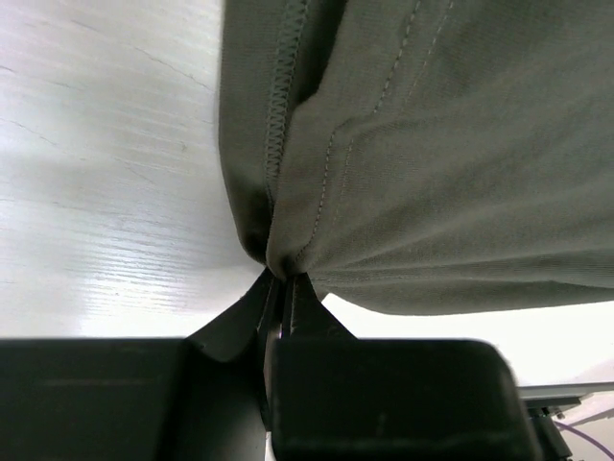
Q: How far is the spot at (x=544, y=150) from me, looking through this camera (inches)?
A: 5.2
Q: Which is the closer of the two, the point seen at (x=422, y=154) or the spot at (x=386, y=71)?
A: spot at (x=386, y=71)
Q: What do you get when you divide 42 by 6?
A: Dividing 42 by 6 gives 7.
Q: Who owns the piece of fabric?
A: The photo can't tell me who owns it.
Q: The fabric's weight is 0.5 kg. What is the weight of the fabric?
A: 0.5 kg
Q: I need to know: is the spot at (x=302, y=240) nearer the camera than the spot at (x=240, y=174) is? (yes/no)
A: No.
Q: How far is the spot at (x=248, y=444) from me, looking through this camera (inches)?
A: 2.8
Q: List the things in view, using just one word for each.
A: Fabric, gripper, table, cable
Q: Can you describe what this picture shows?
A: A dark gripper is pinching a piece of dark olive-grey fabric with visible stitching above a pale, shiny surface.
